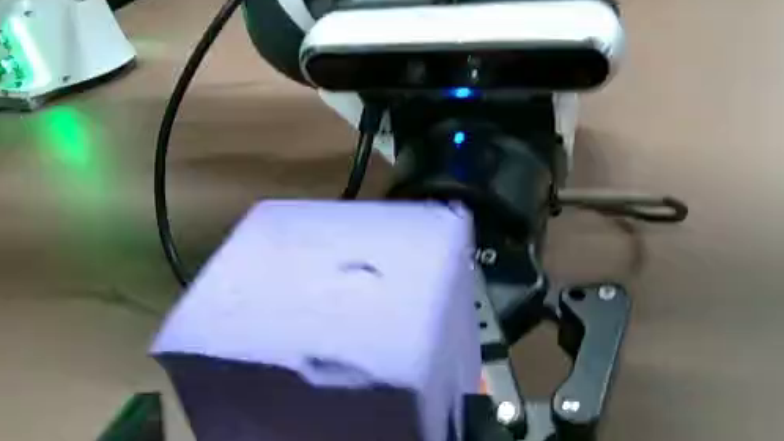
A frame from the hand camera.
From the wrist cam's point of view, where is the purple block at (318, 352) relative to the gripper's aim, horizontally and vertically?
Move 0.3cm right and 3.3cm up to align with the purple block at (318, 352).
